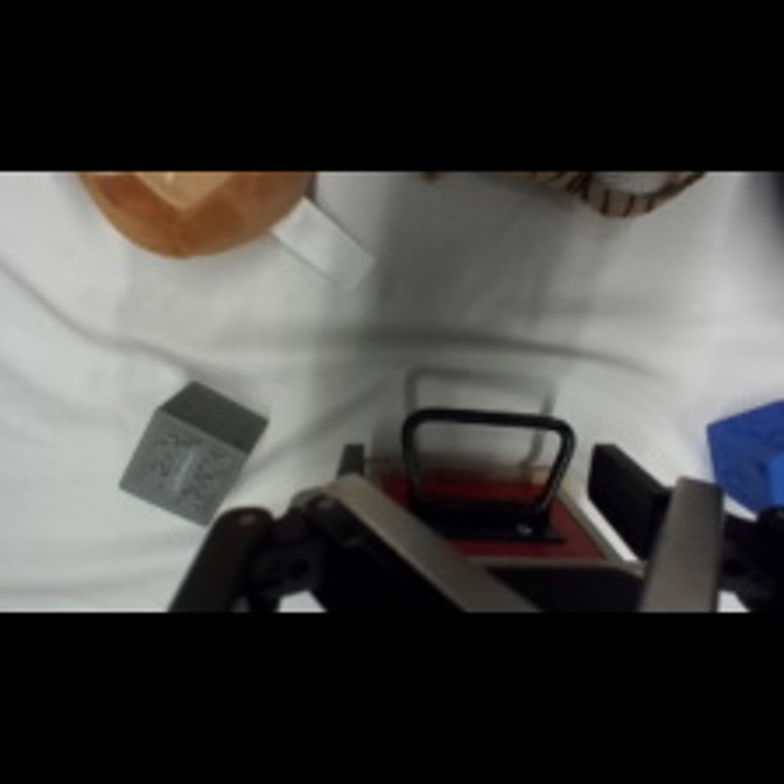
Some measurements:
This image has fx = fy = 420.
the grey cube real width (centimeters) = 5.5
